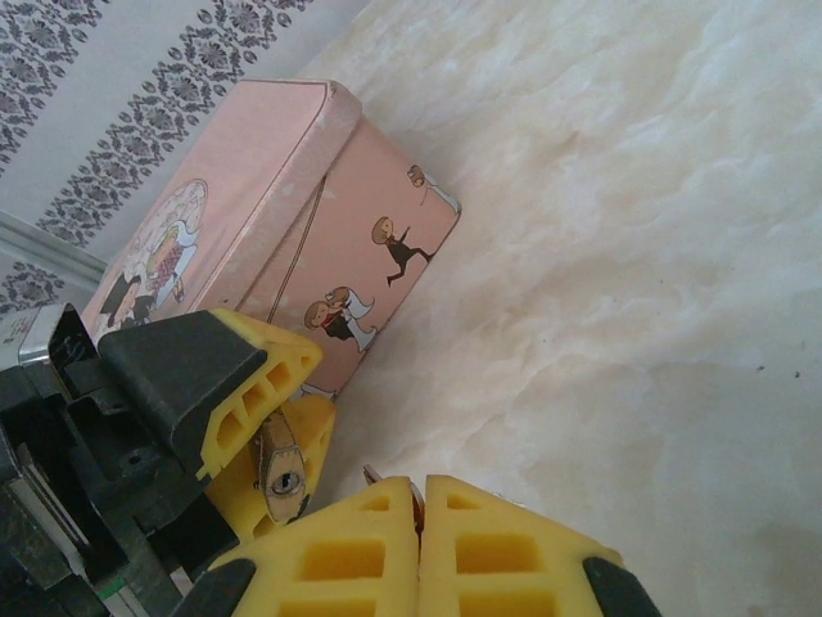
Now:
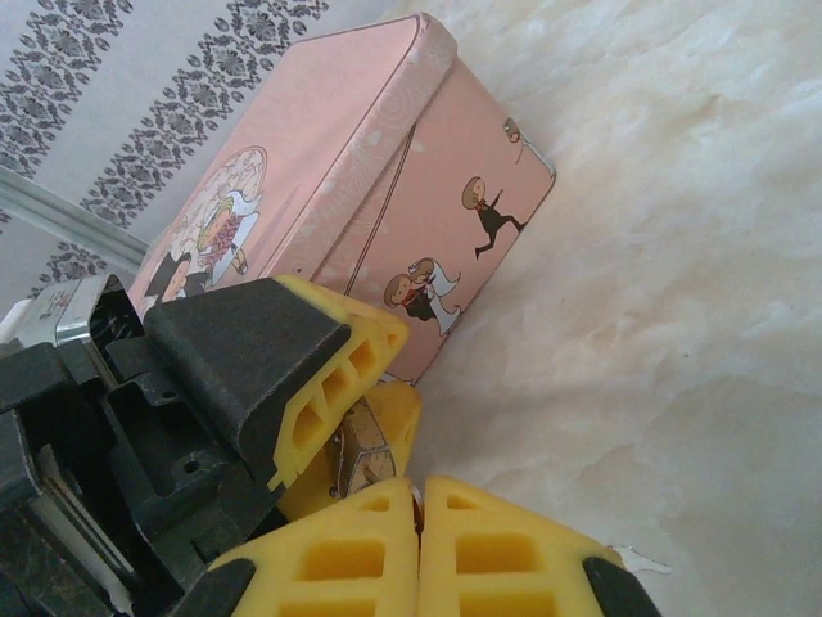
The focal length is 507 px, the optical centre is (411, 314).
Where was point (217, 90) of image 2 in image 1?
[172, 114]
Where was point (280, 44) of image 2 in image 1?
[232, 71]
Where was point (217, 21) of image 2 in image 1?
[171, 50]
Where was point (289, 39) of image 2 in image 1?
[240, 67]
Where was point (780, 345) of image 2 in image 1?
[605, 328]
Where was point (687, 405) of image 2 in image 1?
[543, 379]
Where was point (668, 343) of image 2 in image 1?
[532, 332]
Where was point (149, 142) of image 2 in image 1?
[106, 163]
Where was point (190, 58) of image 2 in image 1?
[145, 84]
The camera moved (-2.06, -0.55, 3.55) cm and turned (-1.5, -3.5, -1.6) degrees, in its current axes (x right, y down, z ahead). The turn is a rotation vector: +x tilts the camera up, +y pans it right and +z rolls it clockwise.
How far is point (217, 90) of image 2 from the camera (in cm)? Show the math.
Match in image 1: (172, 114)
Lens distortion: small
Corrected for the turn = (172, 114) rotated by (1.5, 3.5, 1.6) degrees = (212, 98)
Disparity in y = 98 − 90 = 8 px, too small to triangulate
Depth by eye ≈ 58.4 cm
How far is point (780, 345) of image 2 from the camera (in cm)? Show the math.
Match in image 1: (605, 328)
Lens distortion: small
Corrected for the turn = (605, 328) rotated by (1.5, 3.5, 1.6) degrees = (641, 321)
Disparity in x = 641 − 780 = -139 px
Pixels from centre = 641 − 411 = 230 px
Depth = (focal length × move right − pixels from centre × move ahead) / disparity = (507 × (-2.06) − 230 × 3.55) / (-139) = (-1044.42 − 816.5) / (-139) = -1860.92 / (-139) = 13.4 cm
